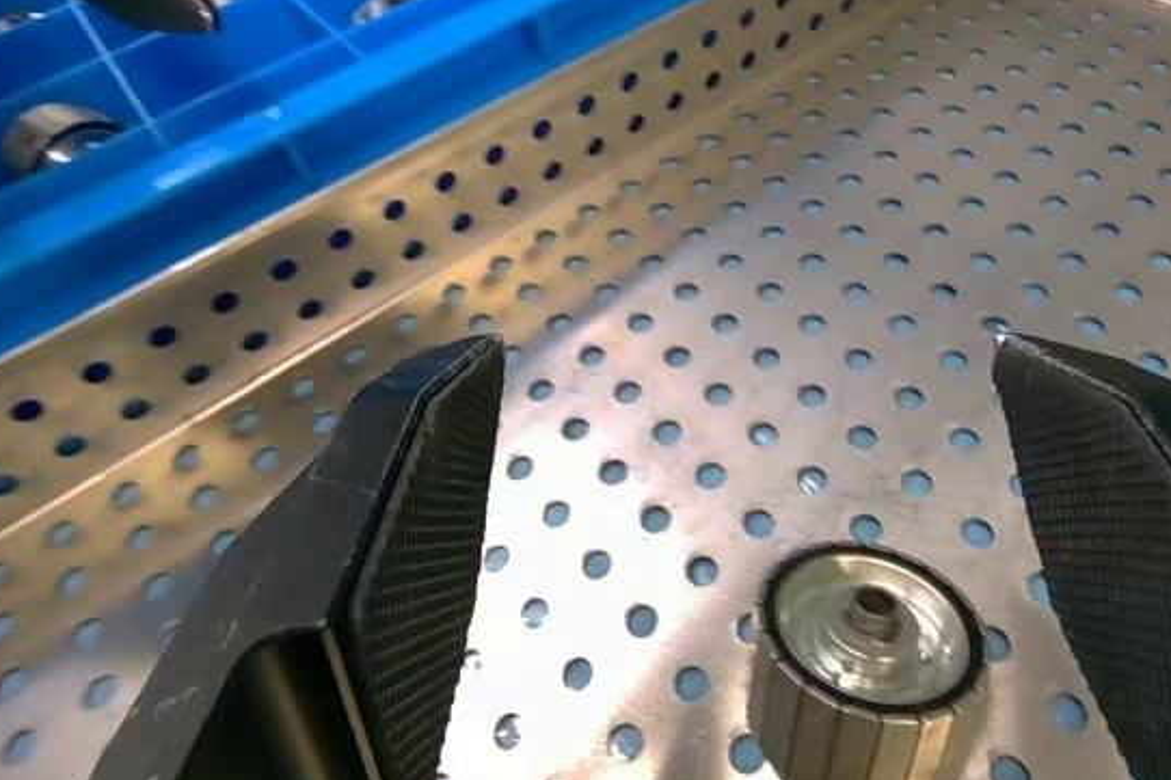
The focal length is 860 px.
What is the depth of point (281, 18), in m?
0.288
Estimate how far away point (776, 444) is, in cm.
18.6
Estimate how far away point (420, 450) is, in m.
0.072
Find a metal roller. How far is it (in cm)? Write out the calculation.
Location: (867, 688)
Edges: (755, 667), (981, 667)
Size in the image = 981 - 755 = 226 px
Actual size ~ 3.6 cm
Distance = focal length * actual size / size in the image = 860 * 3.6 / 226 = 13.7 cm
